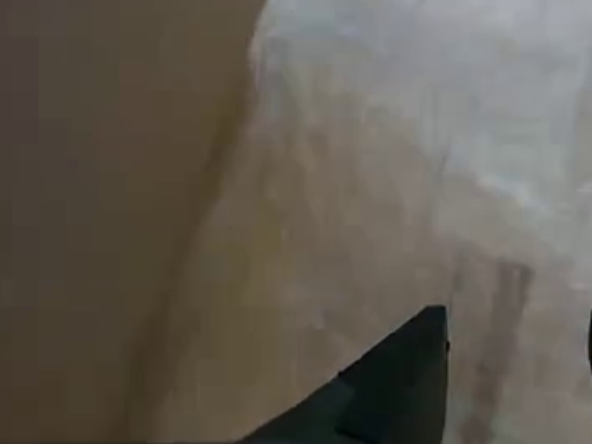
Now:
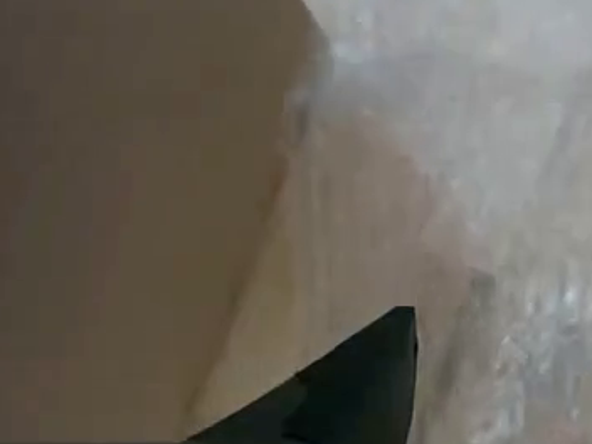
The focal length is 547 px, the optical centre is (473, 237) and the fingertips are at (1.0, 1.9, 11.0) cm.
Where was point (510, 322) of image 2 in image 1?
[555, 310]
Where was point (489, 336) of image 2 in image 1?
[532, 326]
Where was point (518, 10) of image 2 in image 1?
out of view
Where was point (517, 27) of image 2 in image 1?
out of view
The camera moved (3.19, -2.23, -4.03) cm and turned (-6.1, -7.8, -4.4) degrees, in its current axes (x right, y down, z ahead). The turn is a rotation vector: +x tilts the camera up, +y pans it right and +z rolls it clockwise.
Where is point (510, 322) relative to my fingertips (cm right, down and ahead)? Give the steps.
In image 1: (555, 310)
Lens distortion: small
Without the rotation = (555, 310) rotated by (6.1, 7.8, 4.4) degrees = (628, 262)
Shift in x = 628 − 510 = 118 px
Pixels from centre = 628 − 473 = 155 px
Depth = (focal length × move right − pixels from centre × move ahead) ÷ shift = (547 × 3.19 − 155 × (-4.03)) ÷ 118 = (1744.93 − (-624.65)) ÷ 118 = 2369.58 ÷ 118 = 20.1 cm
Right of the camera = (x − centre x) × depth ÷ focal length = (510 − 473) × 20.1 ÷ 547 = 1.4 cm
Down from the camera = (y − centre y) × depth ÷ focal length = (322 − 237) × 20.1 ÷ 547 = 3.1 cm
From the fingertips = (right, down, depth) − fingertips = (1.4, 3.1, 20.1) − (1.0, 1.9, 11.0) = (0.4, 1.2, 9.1) cm
Would closing now pinch that exact spot? no
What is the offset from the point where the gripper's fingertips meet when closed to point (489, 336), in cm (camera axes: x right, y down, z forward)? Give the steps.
In image 1: (532, 326)
Lens distortion: small
Without the rotation = (532, 326) rotated by (6.1, 7.8, 4.4) degrees = (603, 276)
Shift in x = 603 − 489 = 114 px
Pixels from centre = 603 − 473 = 130 px
Depth = (focal length × move right − pixels from centre × move ahead) ÷ shift = (547 × 3.19 − 130 × (-4.03)) ÷ 114 = (1744.93 − (-523.9)) ÷ 114 = 2268.83 ÷ 114 = 19.9 cm
Right of the camera = (x − centre x) × depth ÷ focal length = (489 − 473) × 19.9 ÷ 547 = 0.6 cm
Down from the camera = (y − centre y) × depth ÷ focal length = (336 − 237) × 19.9 ÷ 547 = 3.6 cm
From the fingertips = (right, down, depth) − fingertips = (0.6, 3.6, 19.9) − (1.0, 1.9, 11.0) = (-0.4, 1.7, 8.9) cm
Would closing now pinch that exact spot? no
